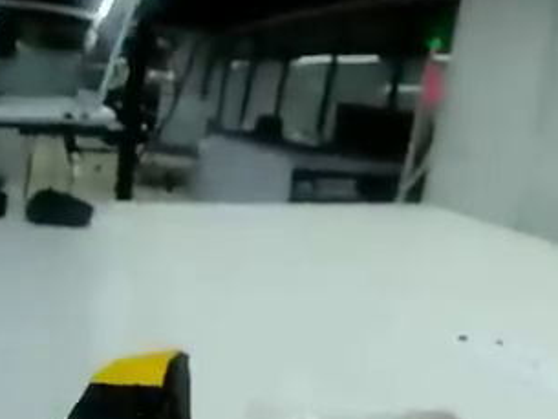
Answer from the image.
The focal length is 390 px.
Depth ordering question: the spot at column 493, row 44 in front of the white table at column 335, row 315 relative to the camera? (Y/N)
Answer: N.
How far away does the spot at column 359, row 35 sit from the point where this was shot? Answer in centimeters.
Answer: The depth is 388.2 centimeters.
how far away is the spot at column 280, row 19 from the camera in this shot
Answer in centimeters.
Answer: 471.7 centimeters or so.
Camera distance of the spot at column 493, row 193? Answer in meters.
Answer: Approximately 2.434 meters.
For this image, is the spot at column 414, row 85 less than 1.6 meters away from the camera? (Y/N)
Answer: N.
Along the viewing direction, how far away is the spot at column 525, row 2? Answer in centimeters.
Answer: It's about 212.3 centimeters away.
